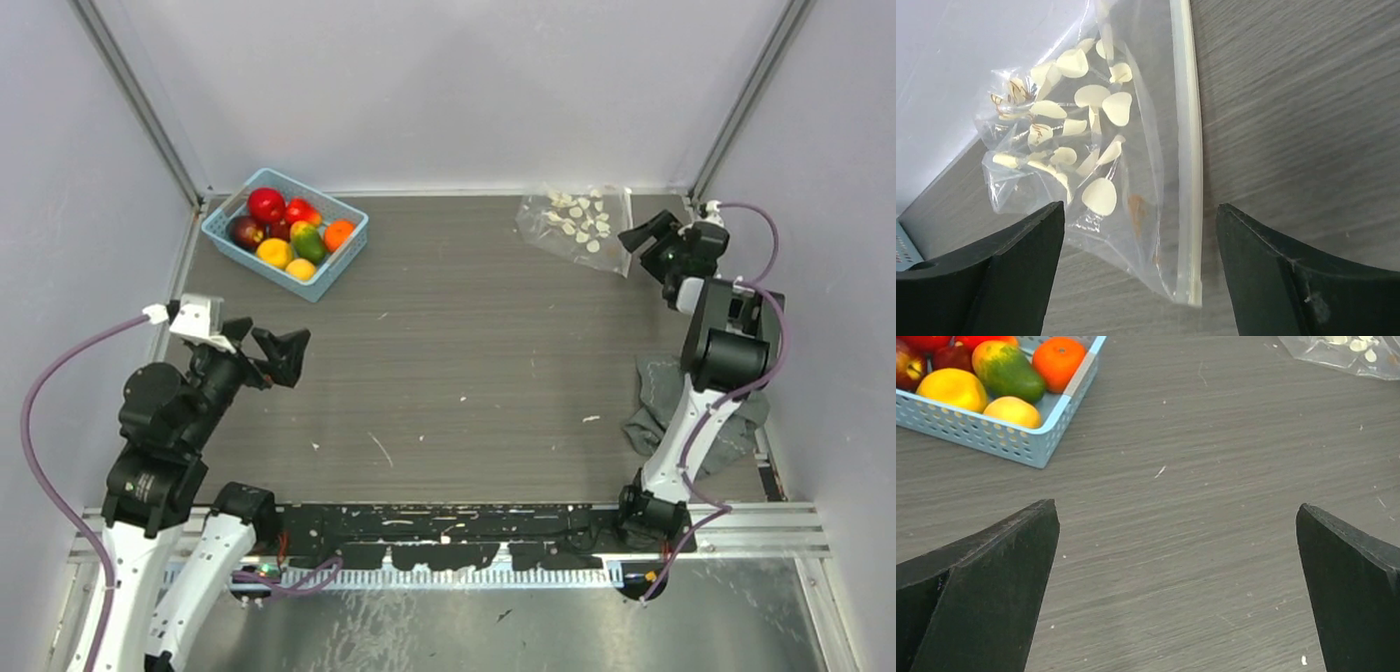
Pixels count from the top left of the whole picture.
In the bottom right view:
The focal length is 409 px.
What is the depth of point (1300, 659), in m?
0.42
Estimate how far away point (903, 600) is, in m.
0.07
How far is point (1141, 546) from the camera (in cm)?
46.1
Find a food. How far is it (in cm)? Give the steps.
Location: (954, 358)
Edges: (931, 357), (971, 359)
Size in the image = sqrt((971 - 931)^2 + (359 - 357)^2) = 40 px
Real size ≈ 5.1 cm
Depth = focal length * real size / size in the image = 409 * 5.1 / 40 = 52.1 cm
